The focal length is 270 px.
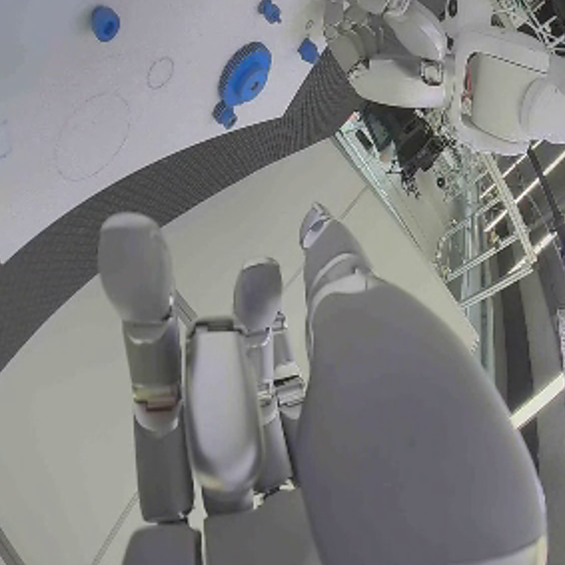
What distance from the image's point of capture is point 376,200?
118.6 centimetres

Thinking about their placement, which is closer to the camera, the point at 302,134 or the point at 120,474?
the point at 302,134

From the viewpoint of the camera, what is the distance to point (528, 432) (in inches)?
59.87

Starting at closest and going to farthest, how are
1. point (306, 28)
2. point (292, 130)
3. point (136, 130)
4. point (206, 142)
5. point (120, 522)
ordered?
point (136, 130), point (306, 28), point (206, 142), point (292, 130), point (120, 522)

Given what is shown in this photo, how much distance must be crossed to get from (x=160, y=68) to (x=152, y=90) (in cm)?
1.8

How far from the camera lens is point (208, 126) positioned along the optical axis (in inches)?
12.17

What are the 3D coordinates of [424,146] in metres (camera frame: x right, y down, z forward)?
(0.960, -0.805, 1.660)

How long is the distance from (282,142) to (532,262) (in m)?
1.337

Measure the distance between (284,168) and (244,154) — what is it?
67.2cm

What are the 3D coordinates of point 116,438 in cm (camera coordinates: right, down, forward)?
(-73.1, 49.3, 98.1)

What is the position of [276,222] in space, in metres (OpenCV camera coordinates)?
(-0.027, -0.191, 1.082)

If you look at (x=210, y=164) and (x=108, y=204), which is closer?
(x=108, y=204)

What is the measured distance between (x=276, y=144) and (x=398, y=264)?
2.868 feet

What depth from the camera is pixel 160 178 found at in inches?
12.56

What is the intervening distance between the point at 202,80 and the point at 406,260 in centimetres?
118.0

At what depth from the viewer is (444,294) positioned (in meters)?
1.237

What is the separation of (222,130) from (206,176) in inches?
3.57

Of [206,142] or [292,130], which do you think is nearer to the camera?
[206,142]

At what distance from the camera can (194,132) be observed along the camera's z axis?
297 mm

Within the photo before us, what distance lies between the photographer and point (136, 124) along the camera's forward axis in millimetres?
215

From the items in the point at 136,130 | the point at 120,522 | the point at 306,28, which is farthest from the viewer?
the point at 120,522

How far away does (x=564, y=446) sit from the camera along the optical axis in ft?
3.878

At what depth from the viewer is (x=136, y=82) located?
181mm
